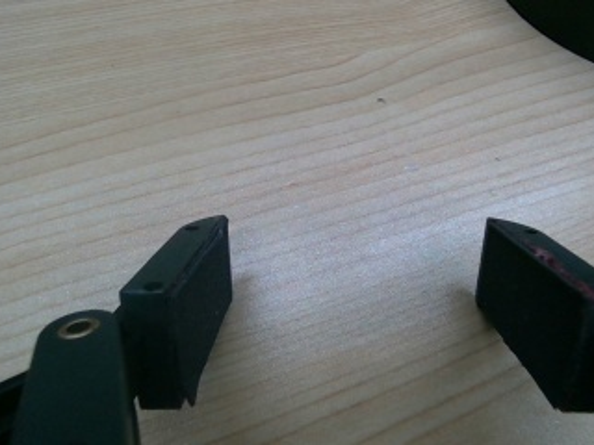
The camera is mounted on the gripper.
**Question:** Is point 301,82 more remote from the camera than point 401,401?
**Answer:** Yes

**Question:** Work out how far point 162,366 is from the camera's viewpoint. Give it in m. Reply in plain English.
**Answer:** About 0.068 m from the camera.

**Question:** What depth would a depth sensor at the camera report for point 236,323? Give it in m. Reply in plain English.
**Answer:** Maybe 0.109 m.

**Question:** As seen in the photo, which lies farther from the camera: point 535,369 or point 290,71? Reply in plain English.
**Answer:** Point 290,71 is further away.

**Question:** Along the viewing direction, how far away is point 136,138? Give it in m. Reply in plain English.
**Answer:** About 0.140 m from the camera.

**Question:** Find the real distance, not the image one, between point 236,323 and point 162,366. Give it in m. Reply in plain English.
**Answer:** About 0.042 m.

